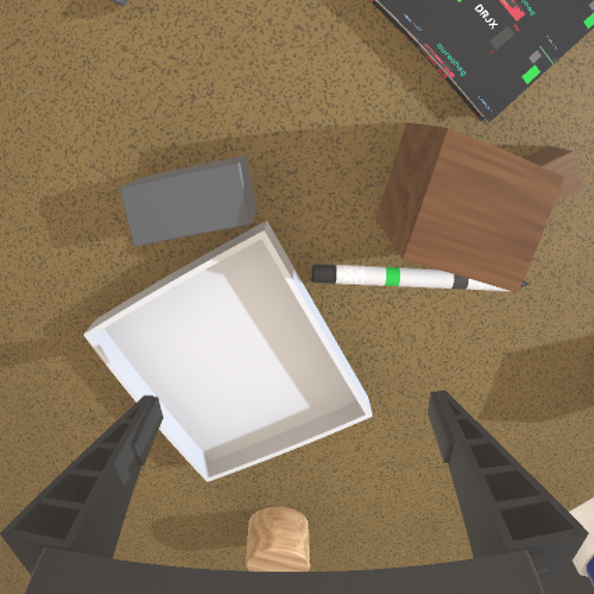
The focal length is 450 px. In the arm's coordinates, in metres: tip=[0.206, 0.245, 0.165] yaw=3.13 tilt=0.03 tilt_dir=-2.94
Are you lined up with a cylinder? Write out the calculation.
Cylinder: at (278, 541)
Spot straight below the gripper: (293, 304)
Gap right in the picture: about -0.020 m
Gap up in the picture: about -0.161 m
Picture right, in the arm's axes = (cos(yaw), sin(yaw)) = (cos(3.13), sin(3.13)) = (-1.000, 0.012)
Picture up, in the arm's axes = (-sin(yaw), cos(yaw)) = (-0.012, -1.000)
Move = gap right * picture right + gap up * picture up = -0.020 * (-1.000, 0.012) + (-0.161) * (-0.012, -1.000) = (0.022, 0.161) m
Target = tip + move = (0.206, 0.245) + (0.022, 0.161) = (0.228, 0.406) m
Length of the move = sqrt(0.022^2 + 0.161^2) = 0.162 m
Lined up (within 0.02 m)? 0.162 >= 0.02, so no
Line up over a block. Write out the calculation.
Block: at (190, 201)
Spot straight below the gripper: (293, 304)
Gap right in the picture: about -0.043 m
Gap up in the picture: about 0.063 m
Picture right, in the arm's axes = (cos(yaw), sin(yaw)) = (cos(3.13), sin(3.13)) = (-1.000, 0.012)
Picture up, in the arm's axes = (-sin(yaw), cos(yaw)) = (-0.012, -1.000)
Move = gap right * picture right + gap up * picture up = -0.043 * (-1.000, 0.012) + 0.063 * (-0.012, -1.000) = (0.042, -0.064) m
Target = tip + move = (0.206, 0.245) + (0.042, -0.064) = (0.248, 0.181) m
Length of the move = sqrt(0.042^2 + (-0.064)^2) = 0.077 m
Lined up before moving (within 0.02 m)? 0.077 >= 0.02, so no
